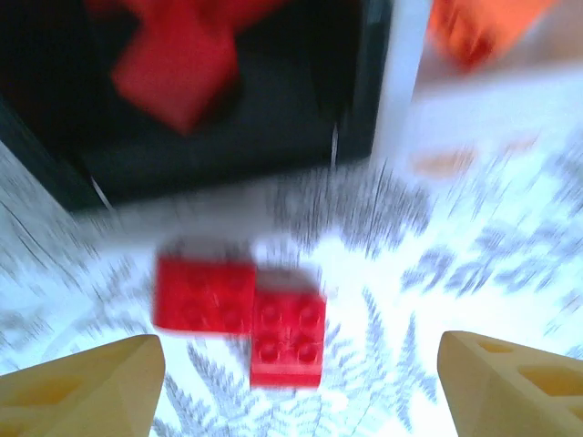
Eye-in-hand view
which way does the black container near (74, 122) need to move to get to the red lego near (288, 319)? left or right?
right
which way vertically in the image should the gripper go to move toward the black container near (74, 122), down or up?
up
In the wrist camera image, which vertical direction is the red lego near (288, 319) from the black container near (74, 122)? Reply with down or up.
down
Would the gripper's fingertips be short of the red lego near (288, 319) after a 1 inch push forward? (yes/no)
Yes
